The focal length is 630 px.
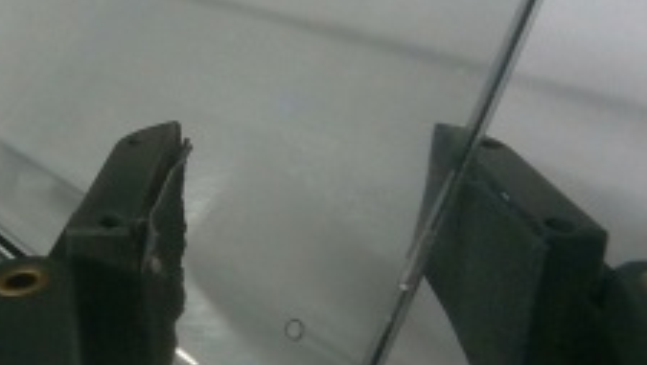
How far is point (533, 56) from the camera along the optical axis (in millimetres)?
149

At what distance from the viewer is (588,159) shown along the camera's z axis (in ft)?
0.454

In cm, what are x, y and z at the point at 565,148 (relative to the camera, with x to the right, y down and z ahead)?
(5.1, -0.8, 14.1)

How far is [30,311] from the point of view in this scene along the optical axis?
62mm

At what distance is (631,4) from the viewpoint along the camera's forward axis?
151 millimetres

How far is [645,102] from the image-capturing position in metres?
0.140

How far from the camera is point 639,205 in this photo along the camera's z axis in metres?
0.131

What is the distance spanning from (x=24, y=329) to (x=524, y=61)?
0.405ft

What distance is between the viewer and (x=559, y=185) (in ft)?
0.453

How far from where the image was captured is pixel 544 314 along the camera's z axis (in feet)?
0.246

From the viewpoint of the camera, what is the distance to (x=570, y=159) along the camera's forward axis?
140 mm

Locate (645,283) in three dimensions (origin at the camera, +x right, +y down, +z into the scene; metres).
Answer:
(0.033, 0.010, 0.071)

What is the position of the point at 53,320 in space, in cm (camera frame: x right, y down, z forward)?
(-2.7, 1.4, 6.1)
